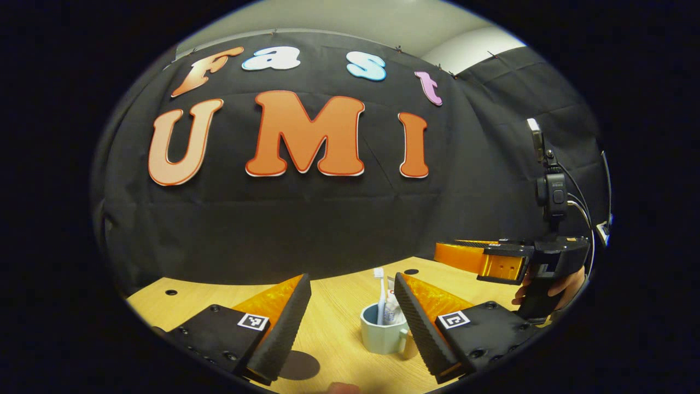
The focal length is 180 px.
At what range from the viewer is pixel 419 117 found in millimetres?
678

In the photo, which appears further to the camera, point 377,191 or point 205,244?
point 377,191

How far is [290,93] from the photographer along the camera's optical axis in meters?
0.46

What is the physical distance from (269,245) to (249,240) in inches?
2.63

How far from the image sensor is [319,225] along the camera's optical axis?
54.9 cm

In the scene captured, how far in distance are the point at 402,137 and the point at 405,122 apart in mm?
86

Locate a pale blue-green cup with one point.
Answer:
(380, 335)

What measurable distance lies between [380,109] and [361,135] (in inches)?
6.93

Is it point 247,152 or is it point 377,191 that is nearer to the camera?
point 247,152

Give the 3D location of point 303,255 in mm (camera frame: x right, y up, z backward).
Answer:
(-152, -200, -537)

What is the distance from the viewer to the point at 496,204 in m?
0.60

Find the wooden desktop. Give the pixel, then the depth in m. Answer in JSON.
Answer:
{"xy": [338, 323], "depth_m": 0.350}

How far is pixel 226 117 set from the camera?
0.38 metres

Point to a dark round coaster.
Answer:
(298, 365)

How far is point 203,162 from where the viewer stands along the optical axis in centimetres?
36.9

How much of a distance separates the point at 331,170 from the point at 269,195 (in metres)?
0.21

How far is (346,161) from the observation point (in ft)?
1.84

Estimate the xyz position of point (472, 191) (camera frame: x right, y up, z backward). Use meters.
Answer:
(0.549, 0.051, -0.642)

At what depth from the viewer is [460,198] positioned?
0.66 meters

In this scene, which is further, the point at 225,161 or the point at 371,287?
the point at 371,287

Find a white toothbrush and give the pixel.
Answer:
(381,306)
